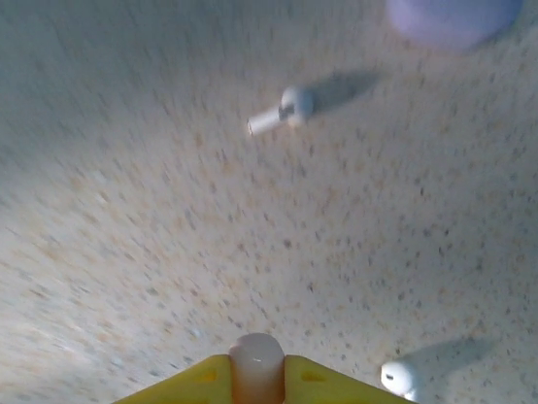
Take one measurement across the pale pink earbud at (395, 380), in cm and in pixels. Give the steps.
Actual span ≈ 1.5 cm
Opposite edges: (381, 380), (415, 380)
Apparent span = 415 - 381 = 34 px
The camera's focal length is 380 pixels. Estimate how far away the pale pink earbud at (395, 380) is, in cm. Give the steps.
Depth = focal length * actual span / apparent span = 380 * 1.5 / 34 = 16.8 cm
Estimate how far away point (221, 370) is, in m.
0.082
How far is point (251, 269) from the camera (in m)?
0.188
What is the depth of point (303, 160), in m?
0.191
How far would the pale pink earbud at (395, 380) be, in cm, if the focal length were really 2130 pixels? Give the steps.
Depth = focal length * actual span / apparent span = 2130 * 1.5 / 34 = 94.0 cm
